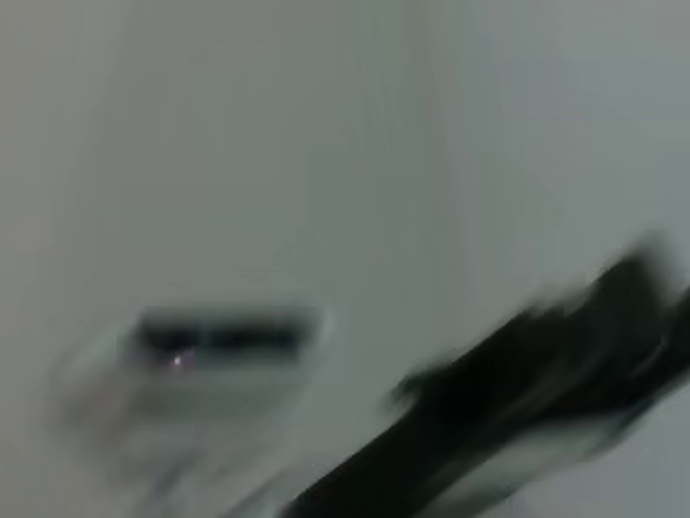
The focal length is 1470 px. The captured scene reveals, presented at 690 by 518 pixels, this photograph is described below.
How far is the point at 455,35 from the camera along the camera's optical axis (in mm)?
954

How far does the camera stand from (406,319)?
3.154 feet

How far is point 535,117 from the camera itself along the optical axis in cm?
90.0

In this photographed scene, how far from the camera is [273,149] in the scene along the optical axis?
0.933 metres

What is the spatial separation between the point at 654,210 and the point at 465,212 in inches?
6.61

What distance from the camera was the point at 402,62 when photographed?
0.967 metres

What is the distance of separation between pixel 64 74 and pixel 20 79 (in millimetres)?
25

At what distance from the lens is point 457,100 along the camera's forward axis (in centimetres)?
95.5

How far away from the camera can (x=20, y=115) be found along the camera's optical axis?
88.3cm

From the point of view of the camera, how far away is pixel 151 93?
908 millimetres

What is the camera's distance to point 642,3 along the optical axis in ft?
2.683

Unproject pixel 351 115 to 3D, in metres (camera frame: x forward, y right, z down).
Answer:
(0.953, 0.004, -0.092)

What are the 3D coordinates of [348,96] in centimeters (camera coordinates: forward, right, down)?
(95.3, 0.2, -10.5)

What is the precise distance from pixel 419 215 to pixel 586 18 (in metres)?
0.183

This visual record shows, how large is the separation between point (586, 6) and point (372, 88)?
0.165m

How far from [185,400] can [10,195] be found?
15.34 inches

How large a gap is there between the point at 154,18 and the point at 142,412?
441 mm

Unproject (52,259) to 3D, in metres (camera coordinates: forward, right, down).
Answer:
(0.886, -0.168, 0.000)
